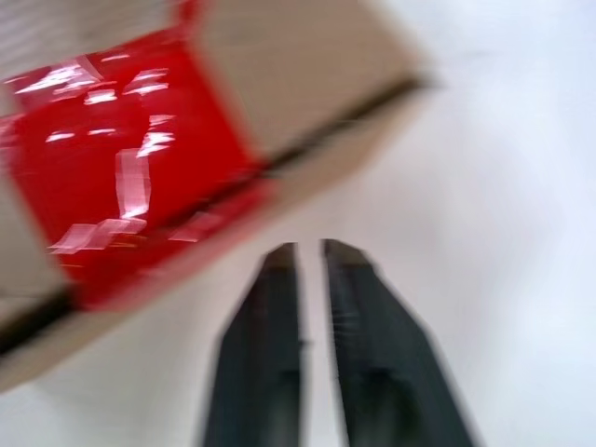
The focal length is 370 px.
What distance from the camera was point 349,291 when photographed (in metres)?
0.07

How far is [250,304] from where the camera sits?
0.07 metres

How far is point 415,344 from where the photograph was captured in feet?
0.21

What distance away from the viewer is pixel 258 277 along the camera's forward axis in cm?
7.8

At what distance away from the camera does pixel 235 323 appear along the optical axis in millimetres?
69

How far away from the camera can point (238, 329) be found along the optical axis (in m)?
0.07

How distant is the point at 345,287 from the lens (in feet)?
0.24

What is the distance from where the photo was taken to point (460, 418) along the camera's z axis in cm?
5.7
